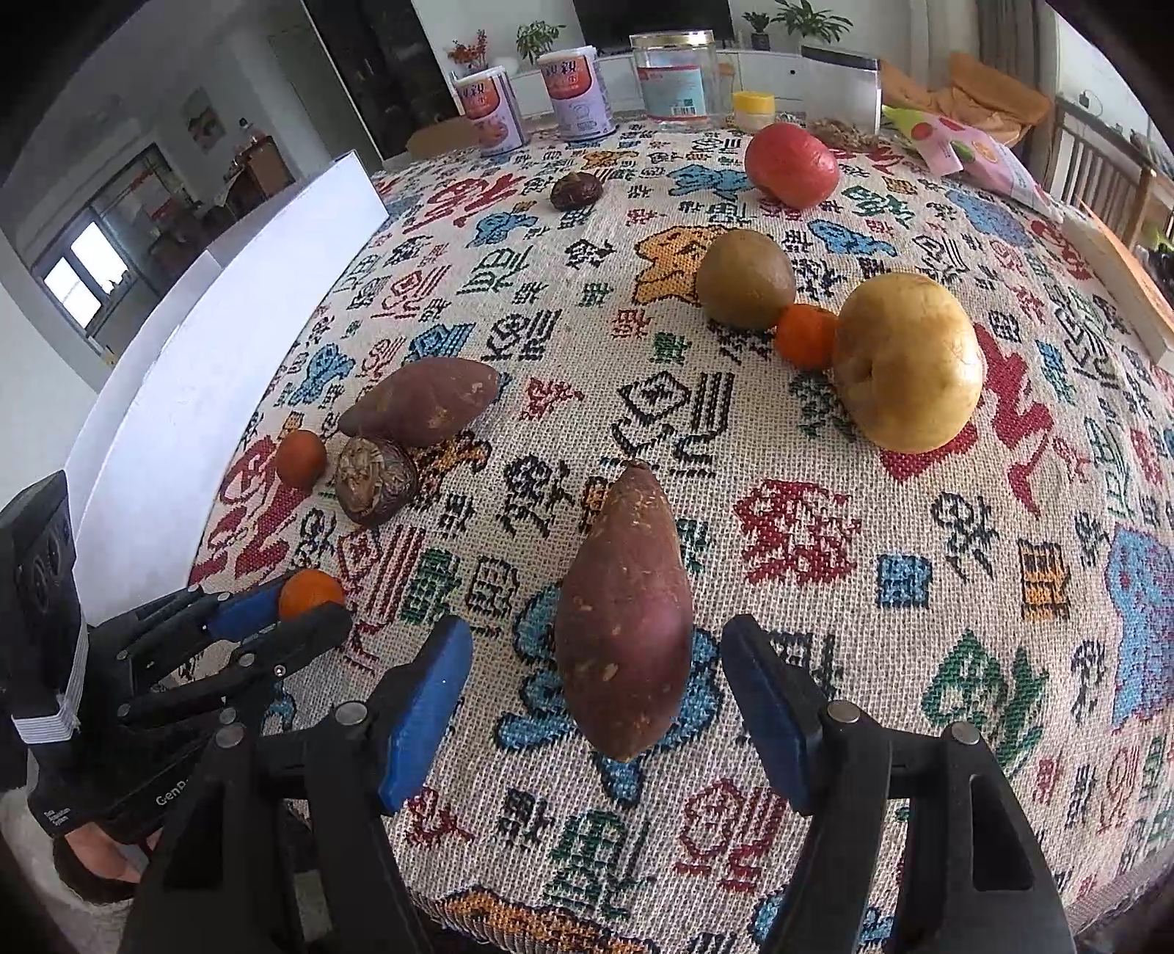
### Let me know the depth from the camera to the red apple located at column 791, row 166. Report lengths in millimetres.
It's 207 millimetres away.

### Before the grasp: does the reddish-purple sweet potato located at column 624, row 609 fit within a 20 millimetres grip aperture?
nope

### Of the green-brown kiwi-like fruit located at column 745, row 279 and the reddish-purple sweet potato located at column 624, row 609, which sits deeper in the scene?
The green-brown kiwi-like fruit is the more distant one.

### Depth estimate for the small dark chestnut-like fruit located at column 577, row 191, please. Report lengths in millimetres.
280 millimetres.

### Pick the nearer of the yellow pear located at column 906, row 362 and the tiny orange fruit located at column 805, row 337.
The yellow pear is nearer the lens.

